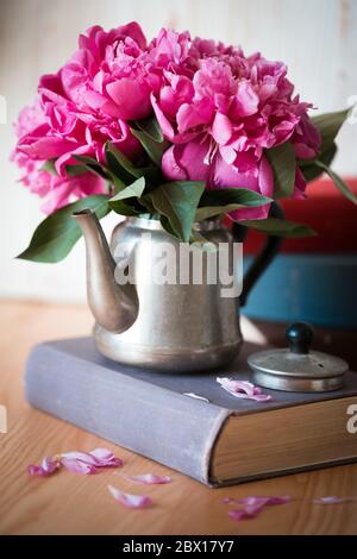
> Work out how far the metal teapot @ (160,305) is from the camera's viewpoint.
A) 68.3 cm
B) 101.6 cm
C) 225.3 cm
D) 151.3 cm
B)
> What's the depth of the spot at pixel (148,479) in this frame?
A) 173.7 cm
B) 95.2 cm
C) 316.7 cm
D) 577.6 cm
B)
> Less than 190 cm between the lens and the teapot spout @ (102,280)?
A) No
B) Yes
B)
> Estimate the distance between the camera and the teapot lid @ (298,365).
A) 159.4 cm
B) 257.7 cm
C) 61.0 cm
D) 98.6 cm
D)
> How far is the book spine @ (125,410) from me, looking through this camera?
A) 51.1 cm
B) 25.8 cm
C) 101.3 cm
C)
